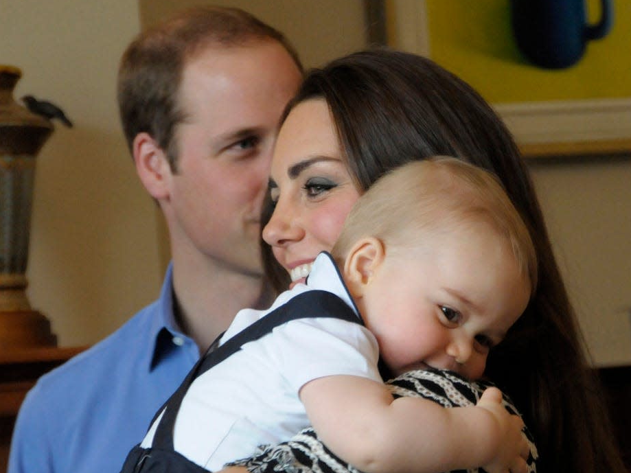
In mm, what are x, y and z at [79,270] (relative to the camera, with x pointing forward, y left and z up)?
(5305, 629, -90)

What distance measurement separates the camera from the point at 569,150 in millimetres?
6297

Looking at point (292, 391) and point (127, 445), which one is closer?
point (292, 391)

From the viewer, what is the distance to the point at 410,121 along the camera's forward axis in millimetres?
2883

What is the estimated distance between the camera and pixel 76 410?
14.4 ft

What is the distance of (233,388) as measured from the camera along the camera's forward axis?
2.35 metres

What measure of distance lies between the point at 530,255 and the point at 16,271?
256 cm

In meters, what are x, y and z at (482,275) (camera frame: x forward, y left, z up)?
(2.39, -0.20, -0.05)

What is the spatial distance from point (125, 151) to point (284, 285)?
4.90 ft

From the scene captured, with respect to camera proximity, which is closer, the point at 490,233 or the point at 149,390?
the point at 490,233

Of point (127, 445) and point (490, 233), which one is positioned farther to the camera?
point (127, 445)

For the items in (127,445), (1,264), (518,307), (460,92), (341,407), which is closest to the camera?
(341,407)

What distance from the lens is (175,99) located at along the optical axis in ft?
15.4

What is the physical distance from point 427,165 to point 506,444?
0.51 m

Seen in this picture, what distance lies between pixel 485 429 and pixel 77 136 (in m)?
3.25

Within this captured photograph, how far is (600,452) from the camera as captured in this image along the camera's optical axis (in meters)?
3.07

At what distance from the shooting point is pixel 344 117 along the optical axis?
2.94m

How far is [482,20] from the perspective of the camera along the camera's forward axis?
6.14 metres

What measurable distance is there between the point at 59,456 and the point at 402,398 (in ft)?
7.67

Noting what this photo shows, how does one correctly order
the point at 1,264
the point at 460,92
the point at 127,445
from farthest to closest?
the point at 1,264
the point at 127,445
the point at 460,92

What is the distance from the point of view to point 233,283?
4715 millimetres

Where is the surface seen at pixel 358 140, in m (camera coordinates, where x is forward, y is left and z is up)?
(2.88, -0.06, 0.14)

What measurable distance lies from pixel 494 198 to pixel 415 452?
0.59 meters
